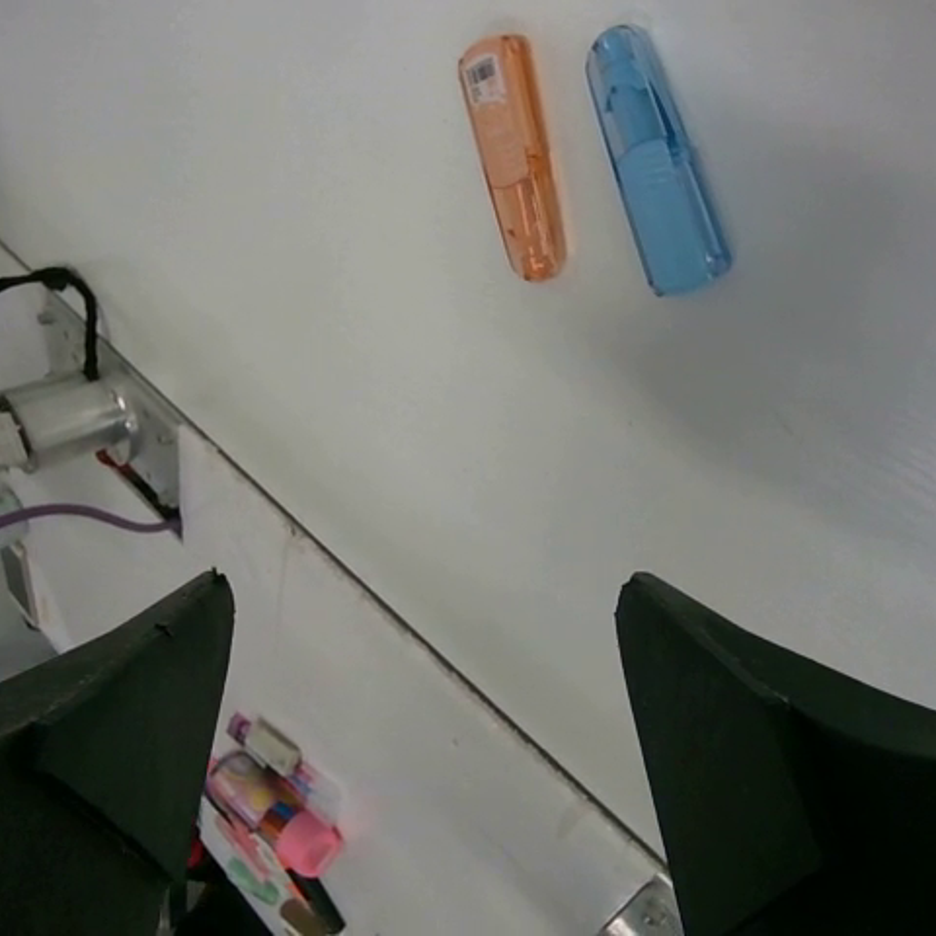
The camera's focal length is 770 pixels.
Q1. How far is the orange highlighter at x=496, y=69 from the end of the gripper fingers, in cm? Return JSON.
A1. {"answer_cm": 20.0}

Q2. How far are the tips of the gripper jaws from the blue highlighter at x=669, y=209, in cm? Return JSON.
A2. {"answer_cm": 15.8}

